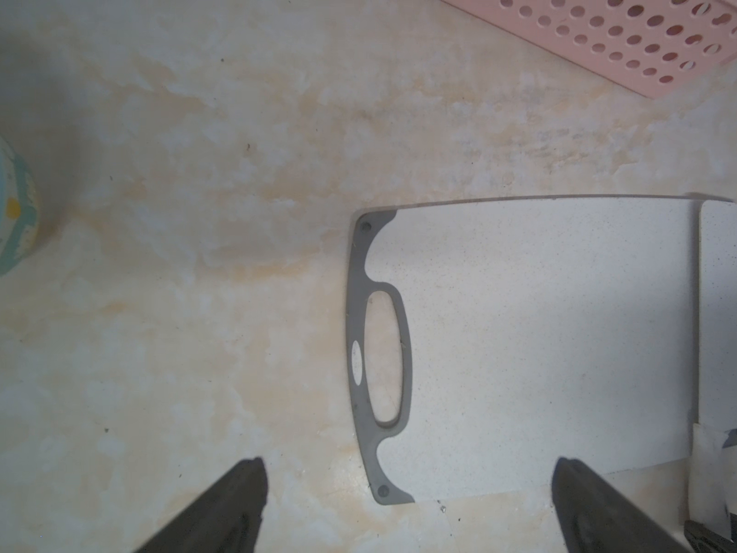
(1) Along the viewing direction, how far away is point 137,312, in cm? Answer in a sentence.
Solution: The camera sees point 137,312 at a depth of 21.1 cm.
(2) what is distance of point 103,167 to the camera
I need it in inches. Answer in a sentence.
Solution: The distance from the camera to point 103,167 is 8.3 in.
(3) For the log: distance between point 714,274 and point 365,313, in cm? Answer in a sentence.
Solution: The estimated distance from point 365,313 to point 714,274 is 29.5 cm.
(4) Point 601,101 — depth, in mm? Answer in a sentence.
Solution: Point 601,101 sits 232 mm from the camera.
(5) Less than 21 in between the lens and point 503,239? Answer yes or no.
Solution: Yes.
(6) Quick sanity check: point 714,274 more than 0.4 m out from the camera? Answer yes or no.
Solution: No.
